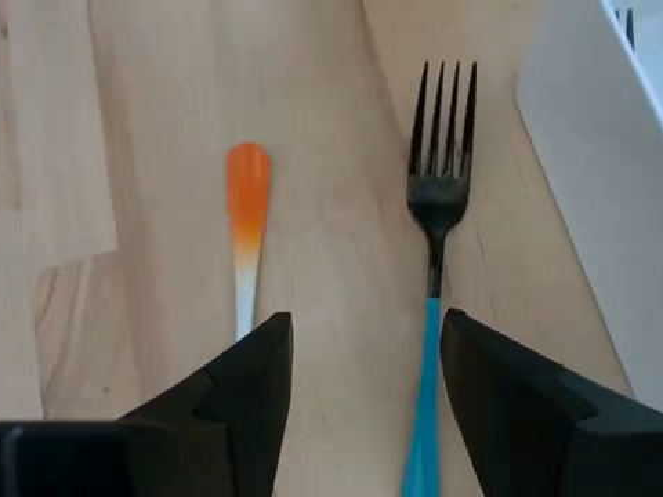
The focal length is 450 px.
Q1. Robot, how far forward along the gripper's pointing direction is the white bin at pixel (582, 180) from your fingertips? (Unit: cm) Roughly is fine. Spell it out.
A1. six centimetres

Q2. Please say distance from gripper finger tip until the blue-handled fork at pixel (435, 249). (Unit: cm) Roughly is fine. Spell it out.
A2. eight centimetres

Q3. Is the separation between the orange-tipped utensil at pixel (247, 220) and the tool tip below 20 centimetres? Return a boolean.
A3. true

